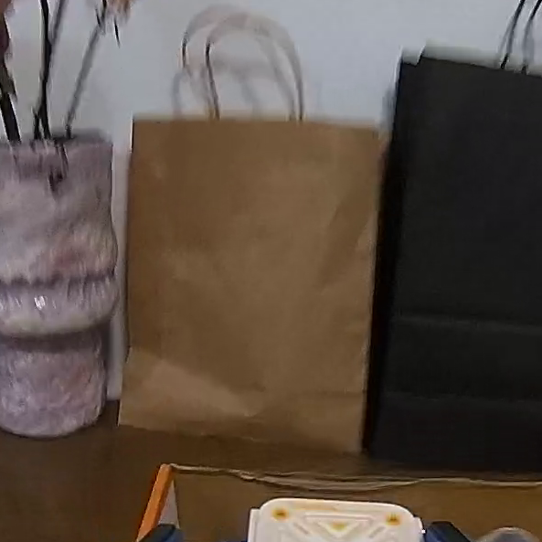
**Question:** Moving sideways at a steady speed, the black bag seen at (x=539, y=204) would exit the picture slowest by heading which way, left or right?
**Answer:** left

**Question:** Does the black bag seen at (x=539, y=204) appear somewhere other than right of the photo's centre?
**Answer:** no

